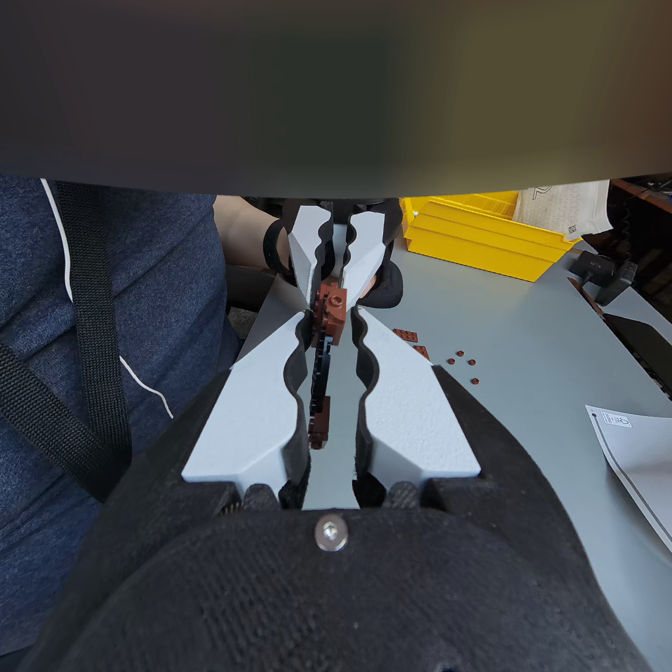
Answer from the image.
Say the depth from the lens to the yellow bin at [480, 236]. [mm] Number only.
504

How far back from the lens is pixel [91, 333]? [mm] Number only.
132

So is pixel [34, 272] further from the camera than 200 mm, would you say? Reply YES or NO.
NO

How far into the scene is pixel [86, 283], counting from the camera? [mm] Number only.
129

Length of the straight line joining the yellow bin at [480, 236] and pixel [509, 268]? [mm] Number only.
100

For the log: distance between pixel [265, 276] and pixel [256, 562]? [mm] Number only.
476

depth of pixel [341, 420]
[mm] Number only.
274

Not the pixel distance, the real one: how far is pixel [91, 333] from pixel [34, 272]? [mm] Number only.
31

